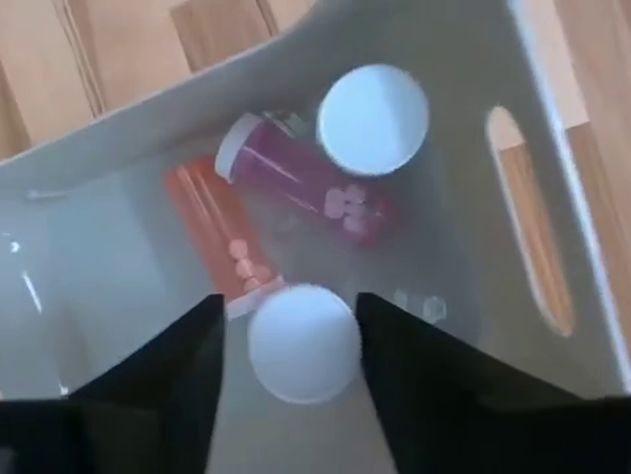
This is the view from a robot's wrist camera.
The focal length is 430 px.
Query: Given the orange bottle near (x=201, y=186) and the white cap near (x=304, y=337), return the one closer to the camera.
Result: The white cap.
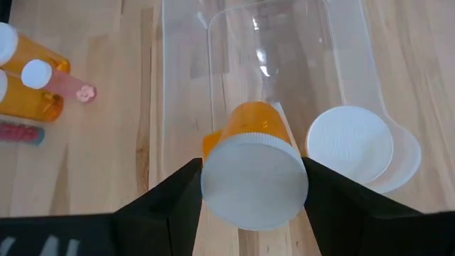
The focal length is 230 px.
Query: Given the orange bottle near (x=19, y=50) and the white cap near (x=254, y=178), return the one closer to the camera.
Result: The white cap.
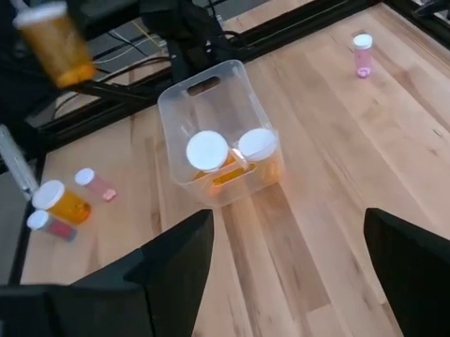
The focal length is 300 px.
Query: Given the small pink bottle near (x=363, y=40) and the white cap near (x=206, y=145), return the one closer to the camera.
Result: The white cap.
